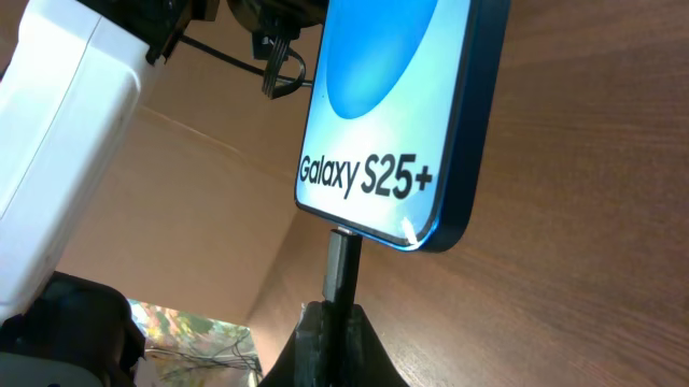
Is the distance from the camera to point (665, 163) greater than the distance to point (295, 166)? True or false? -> False.
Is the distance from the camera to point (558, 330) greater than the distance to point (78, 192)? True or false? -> True.
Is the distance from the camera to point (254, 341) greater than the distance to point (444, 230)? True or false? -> True.
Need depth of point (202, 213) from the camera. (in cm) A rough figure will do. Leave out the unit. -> 82
